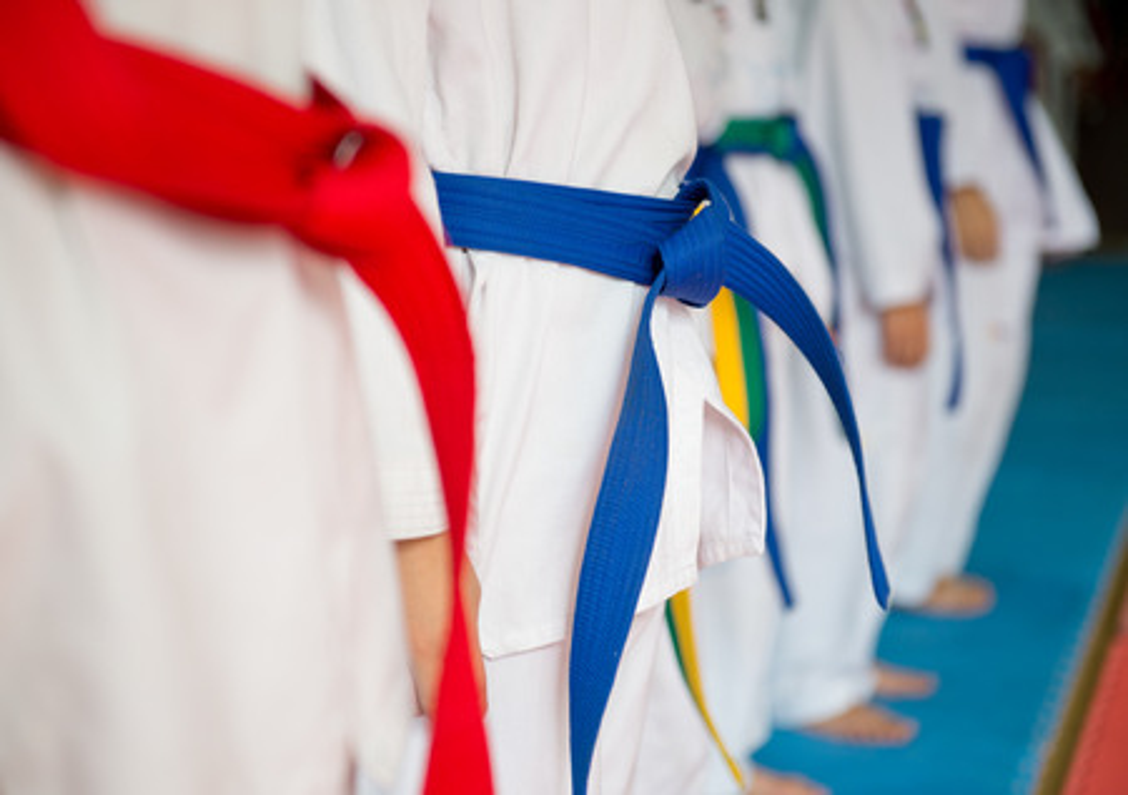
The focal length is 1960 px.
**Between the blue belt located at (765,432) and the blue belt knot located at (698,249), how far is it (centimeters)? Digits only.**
42

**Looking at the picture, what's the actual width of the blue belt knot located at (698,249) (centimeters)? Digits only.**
4

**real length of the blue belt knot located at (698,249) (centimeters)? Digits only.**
8

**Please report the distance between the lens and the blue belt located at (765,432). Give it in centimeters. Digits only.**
166

